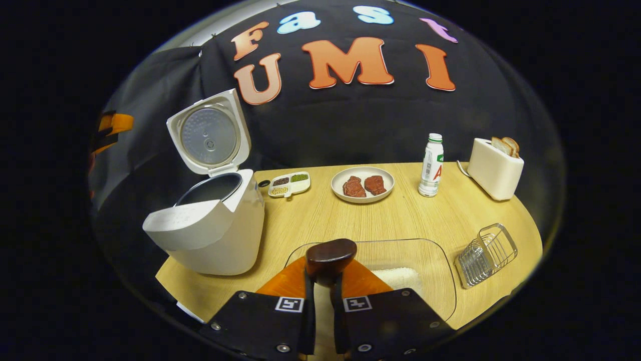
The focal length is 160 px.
What's the z-distance of the spot at column 402, row 75 from the camera?
[A] 27.5 inches
[B] 17.4 inches
=> [B] 17.4 inches
Distance from the spot at column 241, row 236 to the spot at column 341, row 305?
[A] 19.3 inches
[B] 9.0 inches
[C] 13.2 inches
[D] 6.2 inches
=> [B] 9.0 inches
Can you tell how far the spot at column 346, row 301 is from the camera?
[A] 2.5 inches
[B] 5.5 inches
=> [A] 2.5 inches
From where this photo was taken, how far away is the spot at column 311, row 132?
[A] 28.0 inches
[B] 47.2 inches
=> [A] 28.0 inches
Which one is less deep in the scene, the spot at column 215, row 136 or the spot at column 241, row 236?
[A] the spot at column 215, row 136
[B] the spot at column 241, row 236
=> [B] the spot at column 241, row 236
I need to know which of the spot at column 341, row 305 and the spot at column 434, row 149 is farther from the camera.
[A] the spot at column 434, row 149
[B] the spot at column 341, row 305
=> [A] the spot at column 434, row 149
